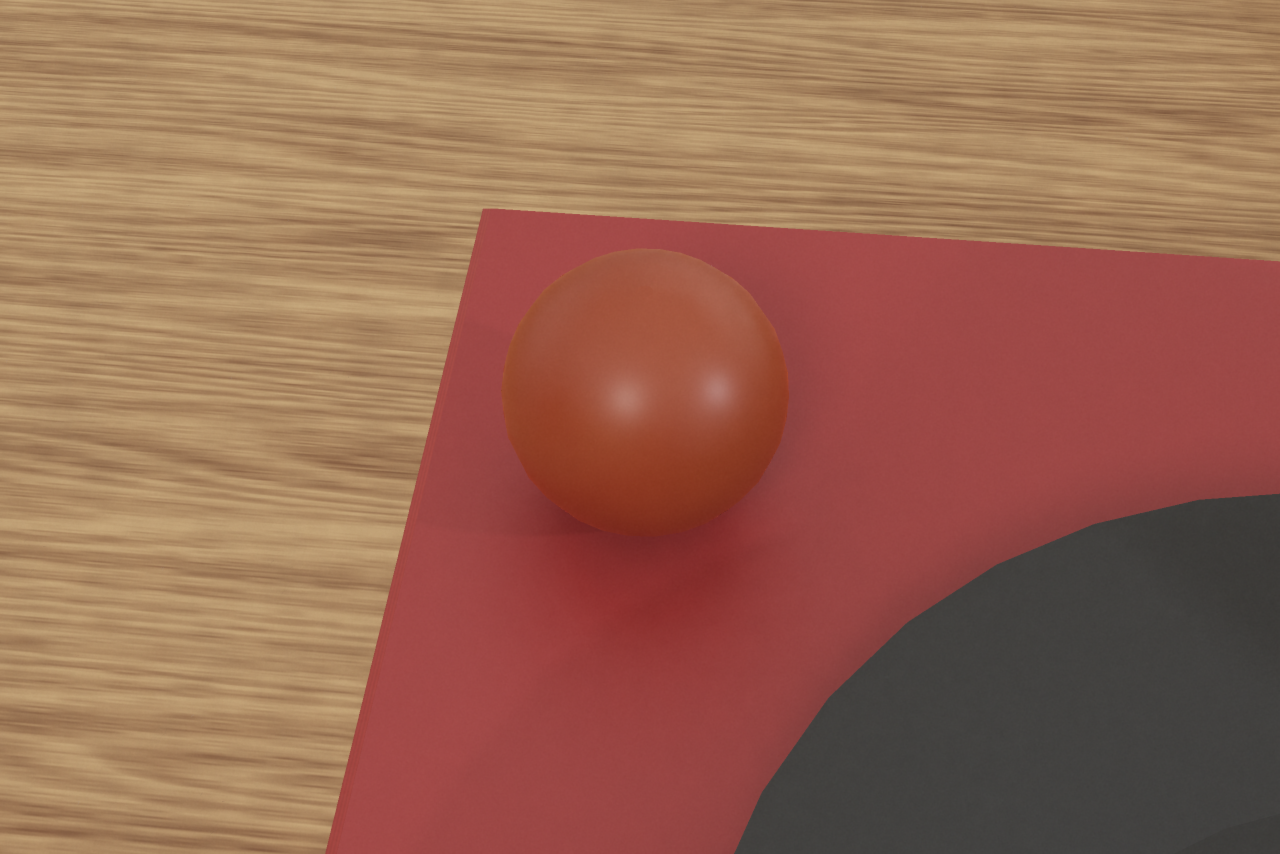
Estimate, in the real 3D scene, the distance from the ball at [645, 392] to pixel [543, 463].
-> 1.8 centimeters.
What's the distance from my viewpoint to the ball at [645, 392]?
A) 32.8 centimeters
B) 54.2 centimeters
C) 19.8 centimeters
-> C
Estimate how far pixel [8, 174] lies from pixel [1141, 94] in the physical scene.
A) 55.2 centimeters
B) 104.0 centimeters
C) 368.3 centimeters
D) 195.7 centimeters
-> B
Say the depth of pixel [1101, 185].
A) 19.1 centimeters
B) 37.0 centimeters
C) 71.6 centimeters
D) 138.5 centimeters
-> D
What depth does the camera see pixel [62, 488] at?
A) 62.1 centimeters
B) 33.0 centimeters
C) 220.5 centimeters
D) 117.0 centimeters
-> D
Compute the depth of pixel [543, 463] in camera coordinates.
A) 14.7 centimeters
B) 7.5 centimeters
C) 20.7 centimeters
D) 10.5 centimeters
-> C
